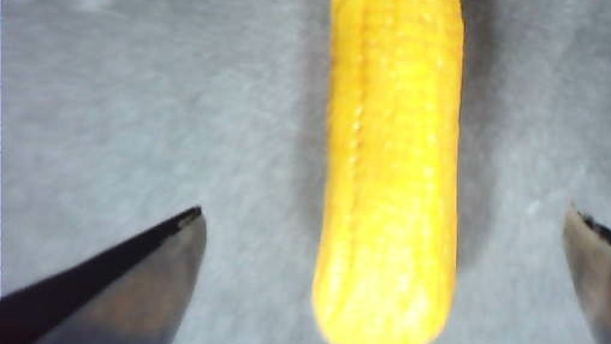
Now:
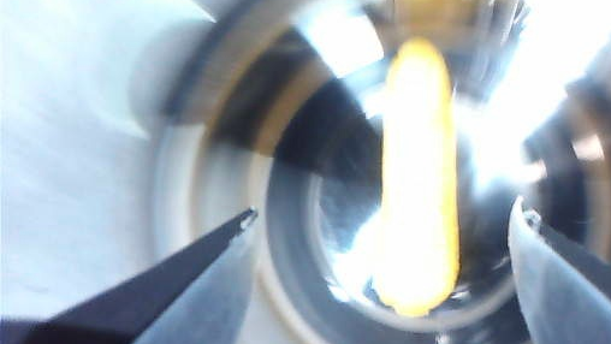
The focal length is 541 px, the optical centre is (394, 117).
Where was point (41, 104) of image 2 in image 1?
out of view
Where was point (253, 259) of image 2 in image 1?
on the gripper
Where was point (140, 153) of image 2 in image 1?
out of view
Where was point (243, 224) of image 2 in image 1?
on the gripper
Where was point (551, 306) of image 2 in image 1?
on the gripper
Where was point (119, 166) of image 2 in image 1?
out of view
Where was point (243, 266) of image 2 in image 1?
on the gripper
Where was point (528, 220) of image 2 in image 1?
on the gripper
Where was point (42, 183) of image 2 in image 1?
out of view
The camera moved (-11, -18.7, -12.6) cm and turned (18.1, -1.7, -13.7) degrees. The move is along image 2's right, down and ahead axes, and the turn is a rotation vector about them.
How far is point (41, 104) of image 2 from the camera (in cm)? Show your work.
In image 1: out of view, so can't triangulate
Estimated depth ≈ 38.2 cm
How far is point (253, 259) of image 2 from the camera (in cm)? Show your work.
In image 1: it moves with the camera, so can't triangulate
Estimated depth ≈ 10.5 cm
